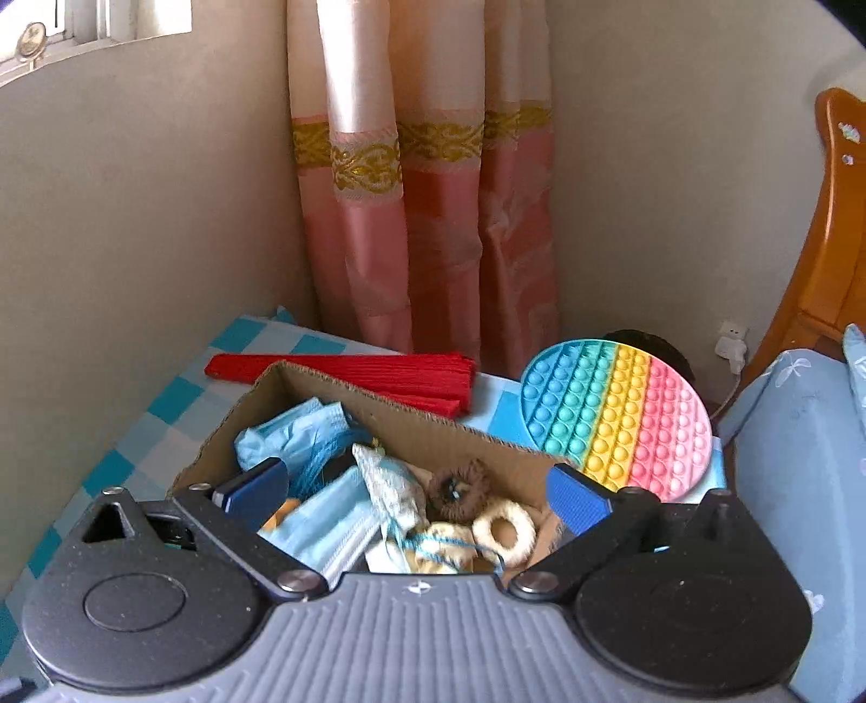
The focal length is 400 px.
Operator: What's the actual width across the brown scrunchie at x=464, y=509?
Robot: ~4.2 centimeters
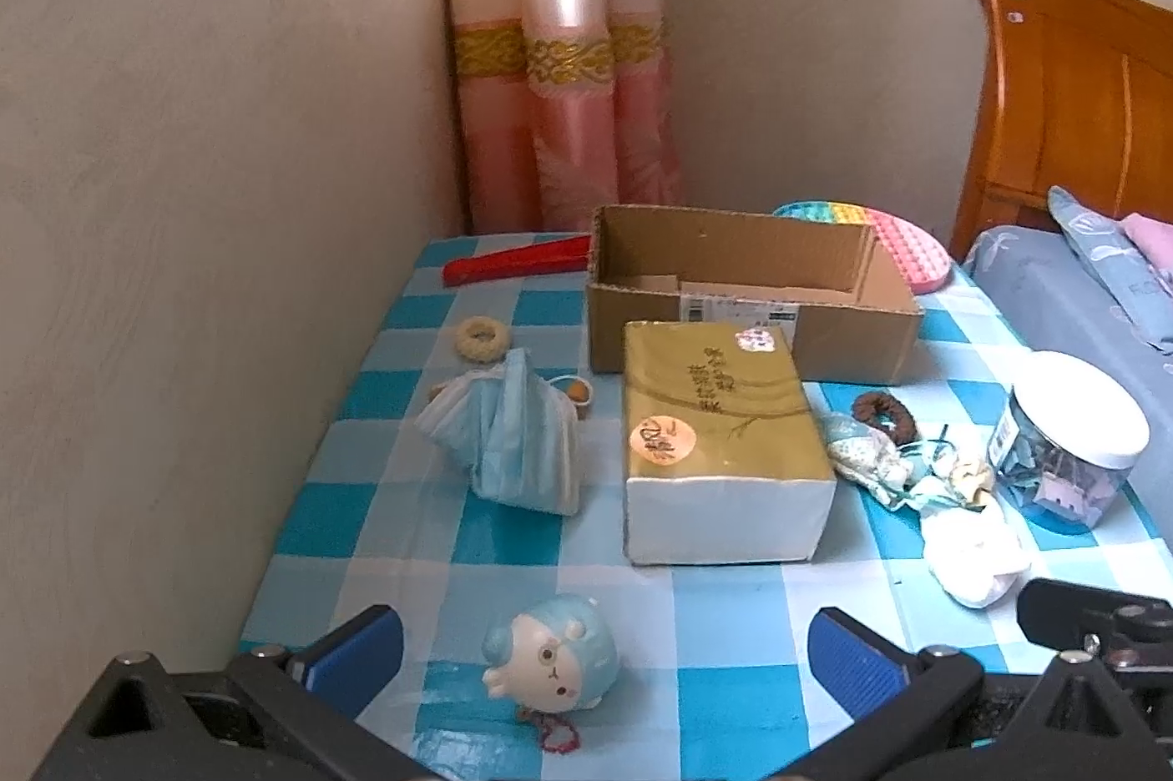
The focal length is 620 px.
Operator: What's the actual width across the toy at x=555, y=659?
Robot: ~5.3 centimeters
